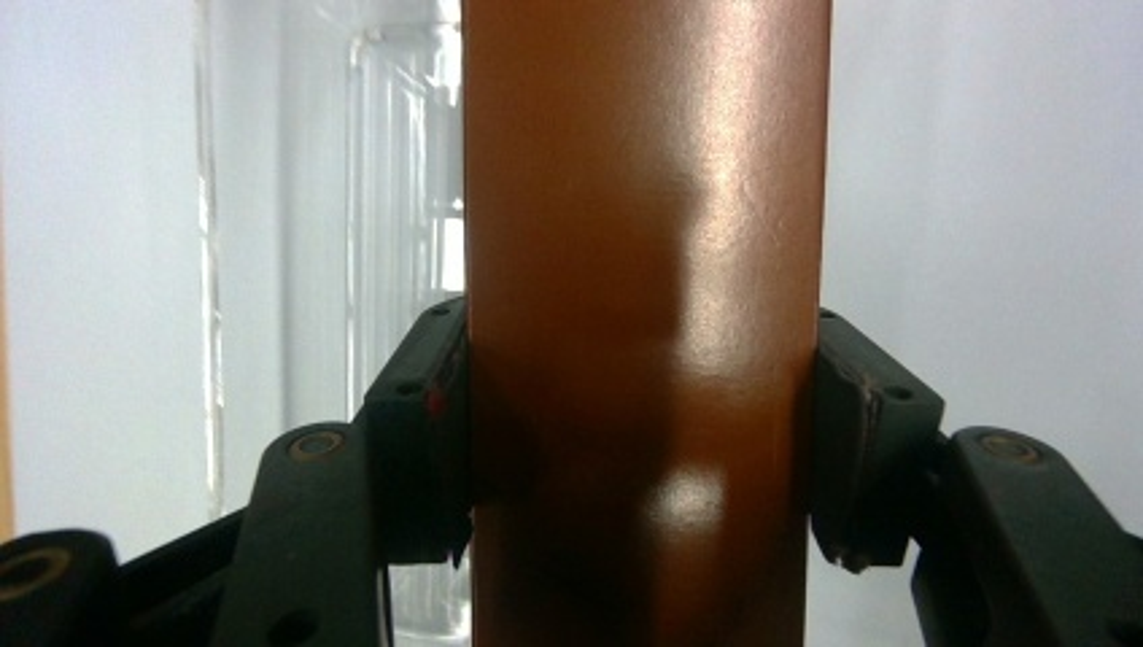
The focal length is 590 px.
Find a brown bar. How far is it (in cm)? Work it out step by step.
Location: (645, 103)
Endpoints: (473, 323), (812, 323)
Size in the image = 812 - 473 = 339 px
True size ≈ 4.9 cm
Depth = focal length × true size / size in the image = 590 × 4.9 / 339 = 8.5 cm
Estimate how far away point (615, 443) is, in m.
0.08
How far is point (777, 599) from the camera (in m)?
0.09
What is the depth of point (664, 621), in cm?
8.5
